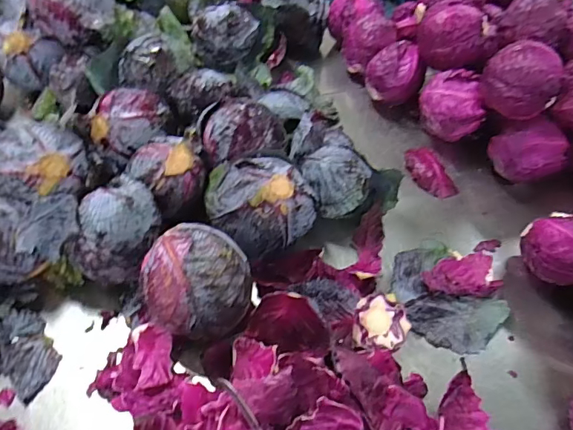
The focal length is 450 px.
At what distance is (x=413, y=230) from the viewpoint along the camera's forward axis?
681 mm

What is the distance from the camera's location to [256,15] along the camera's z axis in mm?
887

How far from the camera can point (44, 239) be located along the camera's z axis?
1.810ft

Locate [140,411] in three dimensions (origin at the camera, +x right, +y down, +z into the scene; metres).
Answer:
(-0.154, 0.207, 0.476)

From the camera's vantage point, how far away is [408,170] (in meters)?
0.733

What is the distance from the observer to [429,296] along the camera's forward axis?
58.0 cm

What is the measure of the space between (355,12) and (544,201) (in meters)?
0.504

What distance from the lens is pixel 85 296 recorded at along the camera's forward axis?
0.611 meters

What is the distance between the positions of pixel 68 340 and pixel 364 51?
67.8cm

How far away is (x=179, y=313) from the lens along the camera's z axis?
1.571 ft

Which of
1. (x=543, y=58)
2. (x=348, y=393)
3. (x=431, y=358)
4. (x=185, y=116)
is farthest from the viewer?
(x=185, y=116)

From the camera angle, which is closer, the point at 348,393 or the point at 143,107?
the point at 348,393

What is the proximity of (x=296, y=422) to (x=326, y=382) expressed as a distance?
5.1 centimetres

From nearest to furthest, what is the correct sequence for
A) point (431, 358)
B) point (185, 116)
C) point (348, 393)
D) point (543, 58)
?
point (348, 393) → point (431, 358) → point (543, 58) → point (185, 116)

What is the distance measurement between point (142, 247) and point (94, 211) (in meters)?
0.070

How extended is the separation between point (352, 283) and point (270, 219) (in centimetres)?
14.4

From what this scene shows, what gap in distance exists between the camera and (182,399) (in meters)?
0.478

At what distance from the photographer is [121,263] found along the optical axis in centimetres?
54.6

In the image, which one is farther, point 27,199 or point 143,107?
point 143,107

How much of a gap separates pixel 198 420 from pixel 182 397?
0.098ft

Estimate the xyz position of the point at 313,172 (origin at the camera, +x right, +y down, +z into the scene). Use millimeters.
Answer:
(37, -58, 617)

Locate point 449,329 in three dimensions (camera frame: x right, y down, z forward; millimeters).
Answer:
(204, 144, 565)

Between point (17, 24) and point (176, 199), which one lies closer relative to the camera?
point (176, 199)
